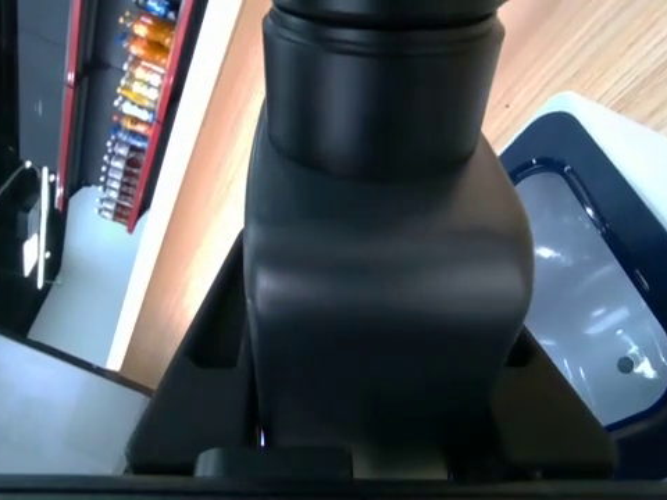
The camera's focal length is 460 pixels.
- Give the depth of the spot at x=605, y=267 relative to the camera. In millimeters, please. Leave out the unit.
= 104
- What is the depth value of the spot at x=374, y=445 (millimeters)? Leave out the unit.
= 78
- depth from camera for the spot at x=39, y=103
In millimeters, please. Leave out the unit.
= 2031
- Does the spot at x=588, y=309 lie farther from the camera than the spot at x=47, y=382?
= No
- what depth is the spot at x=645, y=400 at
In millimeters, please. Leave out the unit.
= 91
